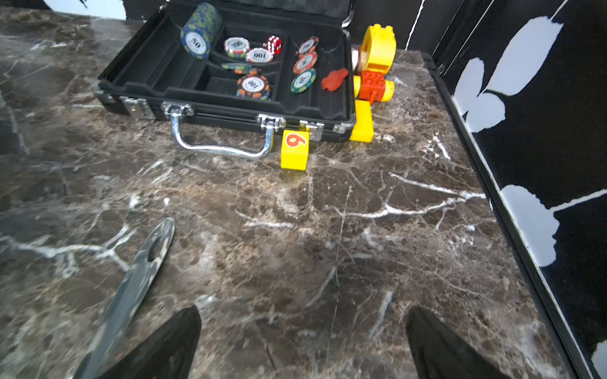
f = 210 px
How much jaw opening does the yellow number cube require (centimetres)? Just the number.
2.8

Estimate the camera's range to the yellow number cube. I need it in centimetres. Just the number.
21.4

